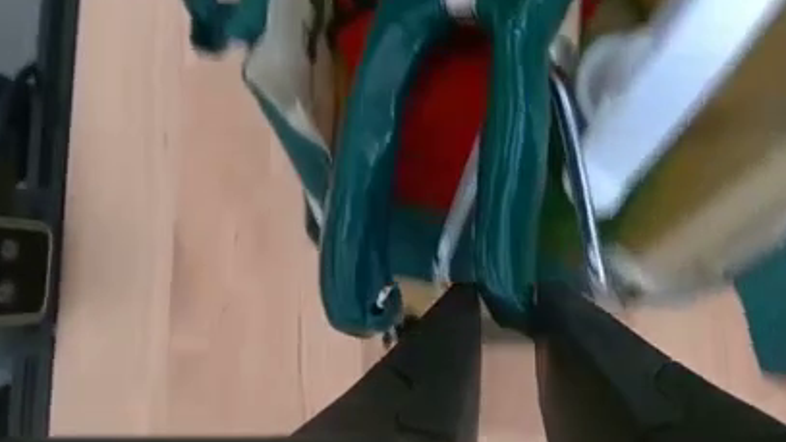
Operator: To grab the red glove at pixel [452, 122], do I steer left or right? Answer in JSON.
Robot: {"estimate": "left"}
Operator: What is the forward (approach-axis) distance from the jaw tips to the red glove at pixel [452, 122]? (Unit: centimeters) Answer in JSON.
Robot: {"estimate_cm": 3.0}
